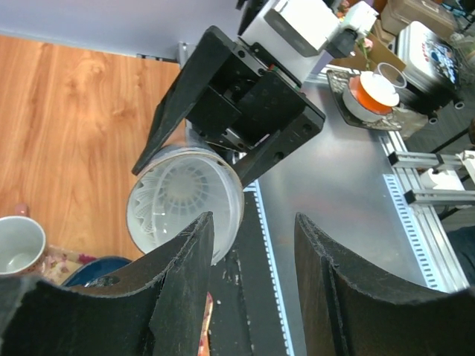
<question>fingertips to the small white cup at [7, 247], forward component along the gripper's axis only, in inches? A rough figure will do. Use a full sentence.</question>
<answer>The small white cup at [7, 247] lies ahead of the gripper tips, along the gripper axis, by 4 in.</answer>
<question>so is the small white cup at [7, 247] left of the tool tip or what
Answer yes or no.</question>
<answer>Yes.</answer>
